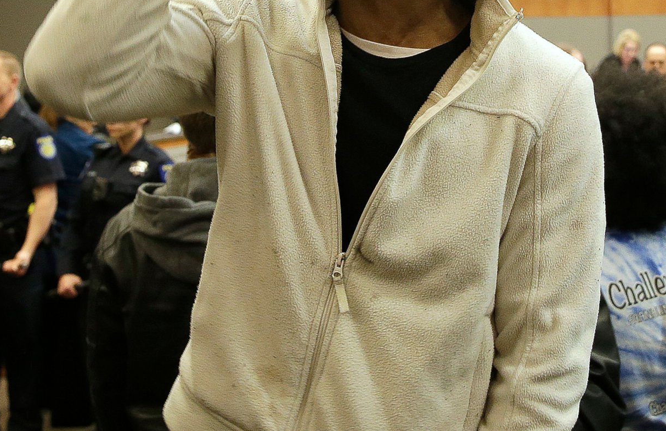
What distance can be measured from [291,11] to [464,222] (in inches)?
13.4

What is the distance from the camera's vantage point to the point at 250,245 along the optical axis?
131 cm

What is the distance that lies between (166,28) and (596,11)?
10.5 m

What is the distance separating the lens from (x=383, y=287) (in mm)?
1265

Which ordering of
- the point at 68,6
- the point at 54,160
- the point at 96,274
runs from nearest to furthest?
1. the point at 68,6
2. the point at 96,274
3. the point at 54,160

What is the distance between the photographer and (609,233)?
2.15m

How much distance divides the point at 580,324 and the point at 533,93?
0.29m

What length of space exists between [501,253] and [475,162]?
13 centimetres

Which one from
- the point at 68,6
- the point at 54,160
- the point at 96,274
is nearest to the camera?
the point at 68,6

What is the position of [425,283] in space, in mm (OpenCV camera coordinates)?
(109, 79, 1267)

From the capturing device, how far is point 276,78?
4.29 feet

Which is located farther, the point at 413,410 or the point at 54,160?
the point at 54,160

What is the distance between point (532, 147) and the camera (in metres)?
1.32

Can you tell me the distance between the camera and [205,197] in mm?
2643

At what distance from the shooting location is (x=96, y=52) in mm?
1175

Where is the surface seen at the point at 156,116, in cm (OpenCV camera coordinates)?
(-21, -12, 127)

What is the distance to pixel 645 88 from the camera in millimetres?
2273

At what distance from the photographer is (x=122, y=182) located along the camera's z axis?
446 cm

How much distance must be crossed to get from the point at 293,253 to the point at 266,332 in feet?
0.33

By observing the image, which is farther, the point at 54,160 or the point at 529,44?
the point at 54,160

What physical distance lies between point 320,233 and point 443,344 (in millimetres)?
193

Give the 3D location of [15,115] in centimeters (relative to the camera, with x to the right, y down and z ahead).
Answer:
(-139, -44, 479)

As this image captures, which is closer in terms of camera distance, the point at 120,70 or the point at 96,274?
the point at 120,70
